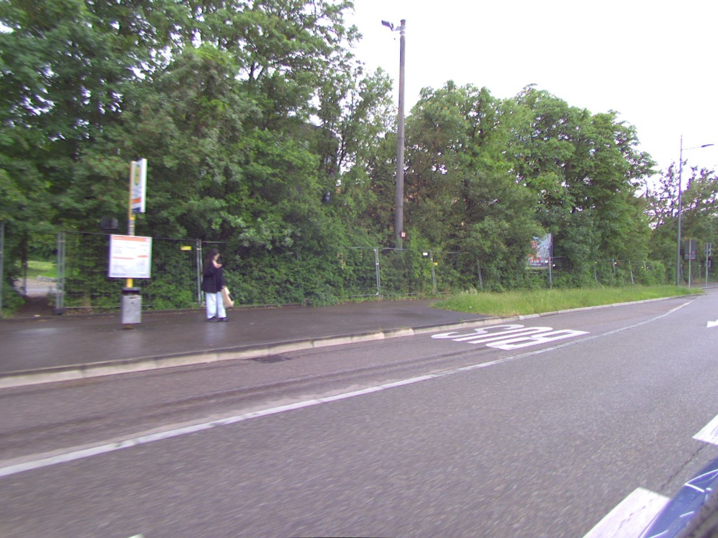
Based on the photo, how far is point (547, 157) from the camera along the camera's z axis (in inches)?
1126

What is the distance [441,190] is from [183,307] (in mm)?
16133

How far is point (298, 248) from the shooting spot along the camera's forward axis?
15.1 m

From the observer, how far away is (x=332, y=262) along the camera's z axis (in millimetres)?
15990

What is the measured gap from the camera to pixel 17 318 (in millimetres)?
9542

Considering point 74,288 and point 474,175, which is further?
point 474,175

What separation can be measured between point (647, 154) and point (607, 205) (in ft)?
14.4

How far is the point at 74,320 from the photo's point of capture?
387 inches

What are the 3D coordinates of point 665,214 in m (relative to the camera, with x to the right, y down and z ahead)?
(31.73, -5.52, 47.53)

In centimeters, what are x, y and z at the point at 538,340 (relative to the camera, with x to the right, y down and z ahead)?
(391, 150, 994)

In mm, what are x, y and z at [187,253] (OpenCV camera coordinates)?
(-5248, -444, 13388)

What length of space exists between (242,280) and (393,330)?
5.77m

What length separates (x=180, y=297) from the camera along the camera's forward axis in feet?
40.0

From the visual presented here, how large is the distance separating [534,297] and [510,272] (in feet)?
24.9

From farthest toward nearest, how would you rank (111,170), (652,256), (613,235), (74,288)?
(652,256), (613,235), (74,288), (111,170)

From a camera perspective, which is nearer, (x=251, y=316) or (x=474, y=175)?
(x=251, y=316)

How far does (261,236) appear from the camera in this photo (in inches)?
516

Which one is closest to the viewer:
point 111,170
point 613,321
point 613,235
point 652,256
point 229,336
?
point 229,336

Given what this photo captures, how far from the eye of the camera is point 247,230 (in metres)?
13.0

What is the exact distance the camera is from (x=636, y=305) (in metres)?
19.3

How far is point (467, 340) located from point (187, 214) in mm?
8071

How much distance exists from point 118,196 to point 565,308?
47.6 ft

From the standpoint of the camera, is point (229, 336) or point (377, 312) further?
point (377, 312)
